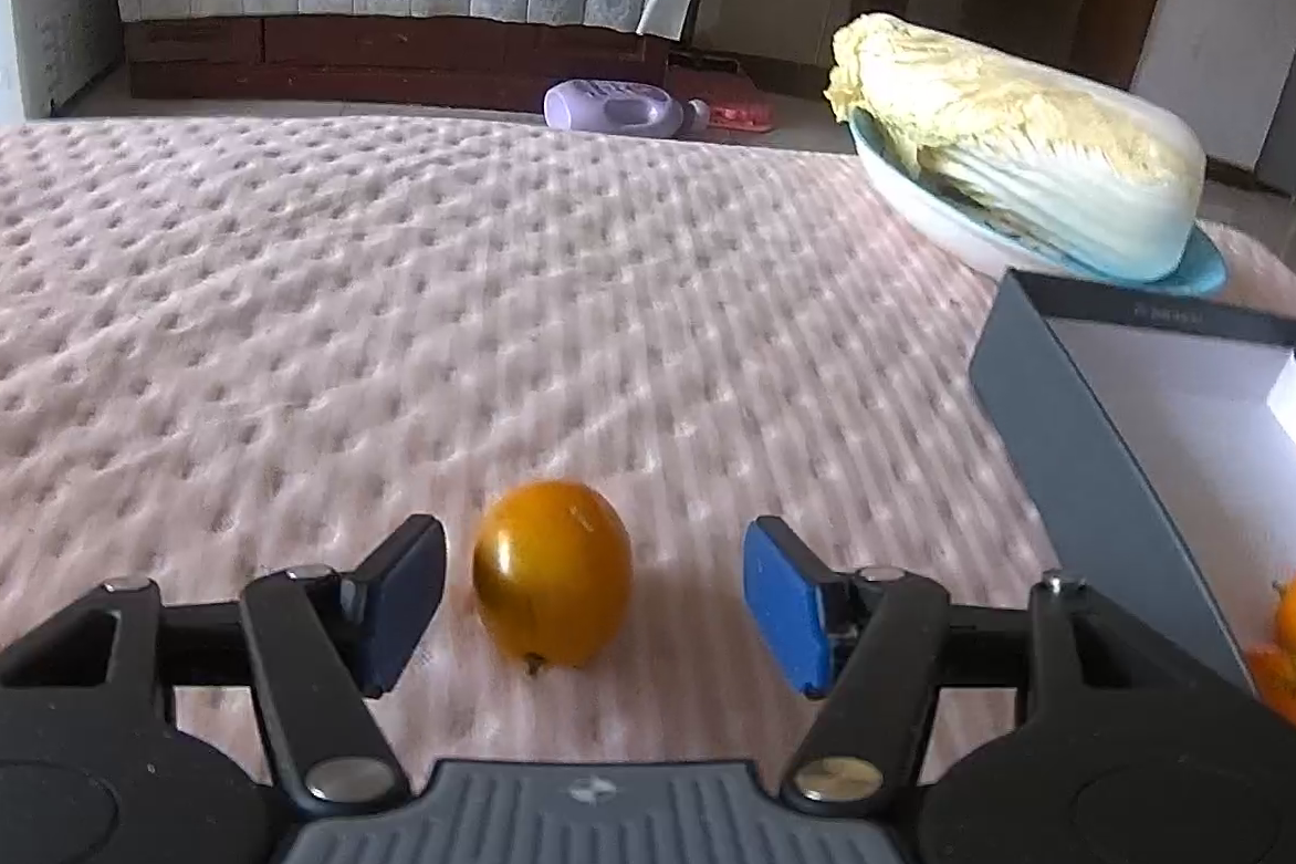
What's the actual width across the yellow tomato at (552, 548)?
about 3.1 centimetres

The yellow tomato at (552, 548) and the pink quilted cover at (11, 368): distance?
about 17.9 centimetres

